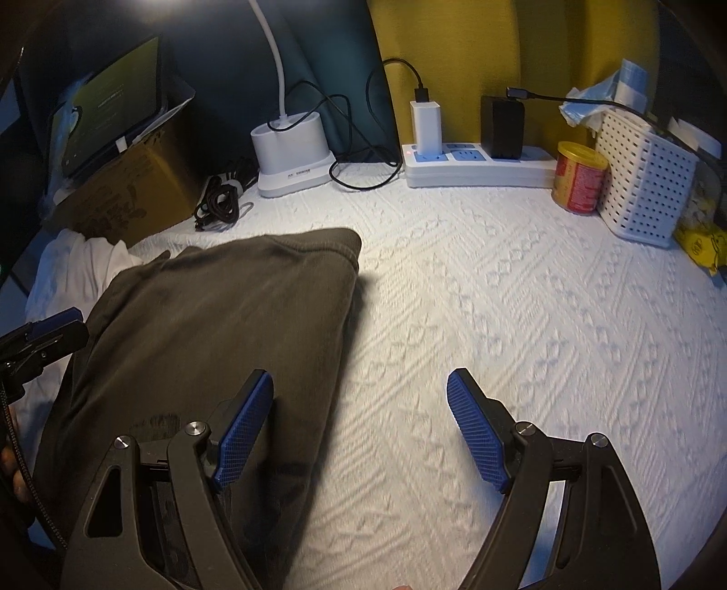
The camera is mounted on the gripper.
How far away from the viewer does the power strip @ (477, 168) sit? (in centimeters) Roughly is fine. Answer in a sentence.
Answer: Measured from the camera, the power strip @ (477, 168) is 25 cm away.
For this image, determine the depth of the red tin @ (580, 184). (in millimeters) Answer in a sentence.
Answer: The red tin @ (580, 184) appears at a camera distance of 192 mm.
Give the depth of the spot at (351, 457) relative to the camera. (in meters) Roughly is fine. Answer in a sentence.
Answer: The range from the camera to the spot at (351, 457) is 0.12 m.
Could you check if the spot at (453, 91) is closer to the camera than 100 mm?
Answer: nope
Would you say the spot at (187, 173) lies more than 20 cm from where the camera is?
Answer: yep
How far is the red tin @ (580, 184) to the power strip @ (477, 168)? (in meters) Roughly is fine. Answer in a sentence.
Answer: The direct distance between the red tin @ (580, 184) and the power strip @ (477, 168) works out to 0.11 m.
